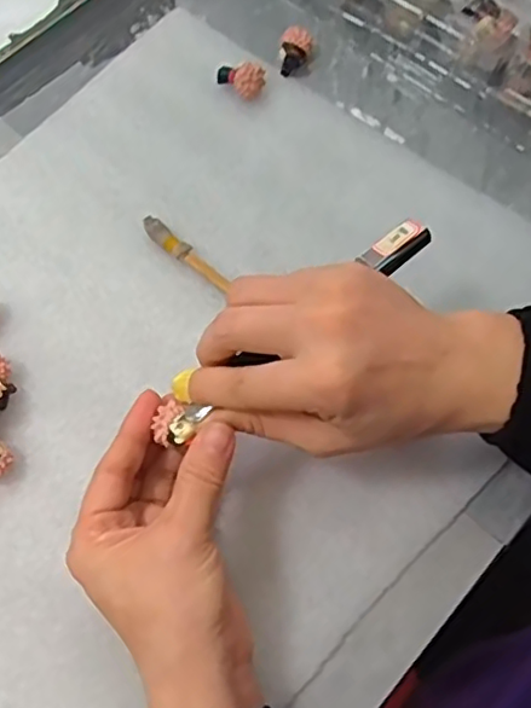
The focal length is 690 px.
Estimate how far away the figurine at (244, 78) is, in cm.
43.9
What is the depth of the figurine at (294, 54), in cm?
44.9
